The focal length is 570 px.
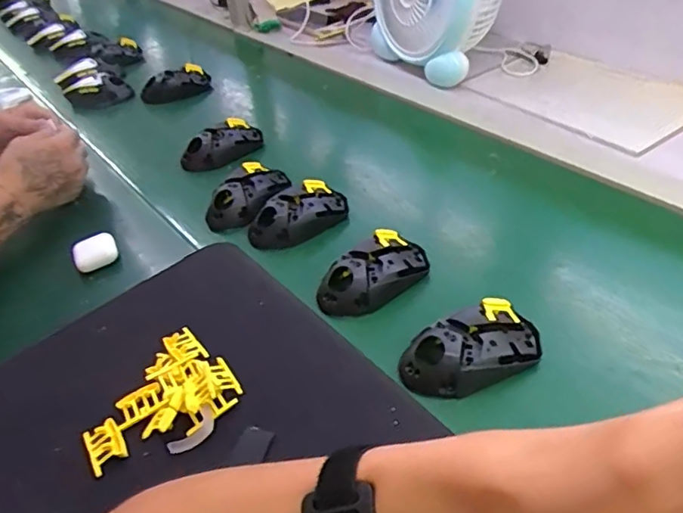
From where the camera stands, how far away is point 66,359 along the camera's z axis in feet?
1.71

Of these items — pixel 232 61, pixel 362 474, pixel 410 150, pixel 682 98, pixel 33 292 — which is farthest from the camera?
pixel 232 61

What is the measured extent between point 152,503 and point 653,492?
243 mm

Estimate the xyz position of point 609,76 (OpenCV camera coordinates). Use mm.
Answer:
(402, -270, 853)

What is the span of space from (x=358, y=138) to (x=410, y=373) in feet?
2.40

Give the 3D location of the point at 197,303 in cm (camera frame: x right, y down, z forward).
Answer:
(-13.9, 4.5, 54.7)

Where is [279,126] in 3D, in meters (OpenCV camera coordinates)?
(-0.128, -0.266, 1.168)

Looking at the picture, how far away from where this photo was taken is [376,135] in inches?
42.41

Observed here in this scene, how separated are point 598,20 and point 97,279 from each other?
867mm

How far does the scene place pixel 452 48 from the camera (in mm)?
864

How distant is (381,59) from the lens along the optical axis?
1.01m

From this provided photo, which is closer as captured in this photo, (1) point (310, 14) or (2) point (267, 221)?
(2) point (267, 221)

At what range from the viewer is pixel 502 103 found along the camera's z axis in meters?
0.84

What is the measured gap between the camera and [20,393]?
19.79 inches

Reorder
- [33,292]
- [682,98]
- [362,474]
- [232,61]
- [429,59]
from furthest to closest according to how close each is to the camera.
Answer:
[232,61] → [429,59] → [682,98] → [33,292] → [362,474]

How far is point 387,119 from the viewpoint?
1.02 meters

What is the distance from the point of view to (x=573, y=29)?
99.3 cm

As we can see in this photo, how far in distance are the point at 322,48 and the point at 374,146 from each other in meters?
0.21

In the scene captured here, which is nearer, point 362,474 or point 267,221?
point 362,474

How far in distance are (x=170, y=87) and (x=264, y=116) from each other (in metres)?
0.23

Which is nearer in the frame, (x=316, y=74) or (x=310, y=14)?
(x=316, y=74)

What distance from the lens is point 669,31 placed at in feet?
2.78

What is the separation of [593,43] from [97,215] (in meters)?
0.83
